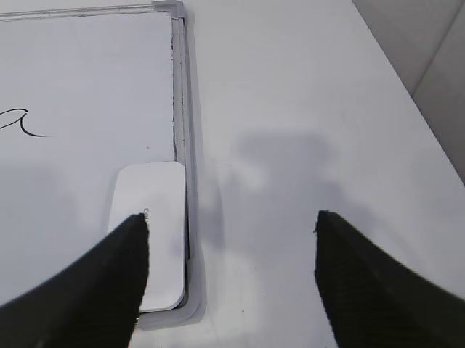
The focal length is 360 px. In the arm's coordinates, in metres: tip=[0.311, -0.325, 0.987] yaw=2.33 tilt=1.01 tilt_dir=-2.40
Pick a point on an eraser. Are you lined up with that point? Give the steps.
Eraser: pixel (156, 218)
Going straight down, the gripper lands at: (222, 328)
Offset right in the image: about -0.054 m
Offset up in the image: about 0.076 m
Image right, in the arm's axes = (cos(yaw), sin(yaw)) = (cos(2.33), sin(2.33)) = (-0.688, 0.725)
Image up, in the arm's axes = (-sin(yaw), cos(yaw)) = (-0.725, -0.688)
Move = offset right * image right + offset up * image up = -0.054 * (-0.688, 0.725) + 0.076 * (-0.725, -0.688) = (-0.018, -0.091) m
Target = tip + move = (0.311, -0.325) + (-0.018, -0.091) = (0.293, -0.416) m
Distance to move = sqrt((-0.018)^2 + (-0.091)^2) = 0.093 m
Lined up (within 0.02 m)? 0.093 >= 0.02, so no
